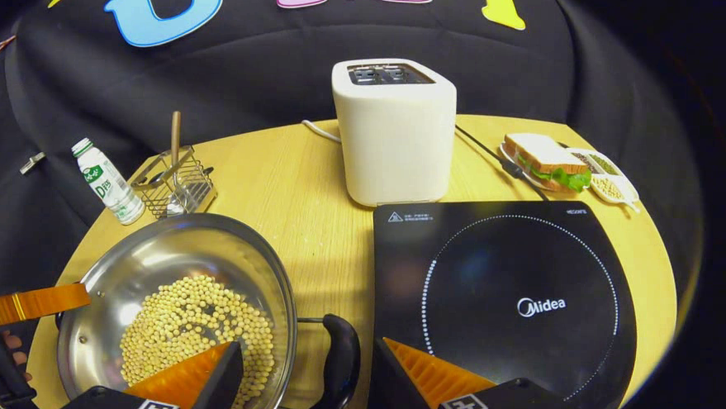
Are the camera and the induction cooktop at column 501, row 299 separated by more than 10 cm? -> yes
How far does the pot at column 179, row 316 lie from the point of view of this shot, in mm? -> 196 mm
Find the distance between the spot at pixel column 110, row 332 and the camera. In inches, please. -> 6.2 in
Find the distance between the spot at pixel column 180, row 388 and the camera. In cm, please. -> 6.4 cm
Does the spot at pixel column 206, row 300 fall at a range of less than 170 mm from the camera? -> no
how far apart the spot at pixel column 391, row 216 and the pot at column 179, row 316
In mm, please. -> 245 mm
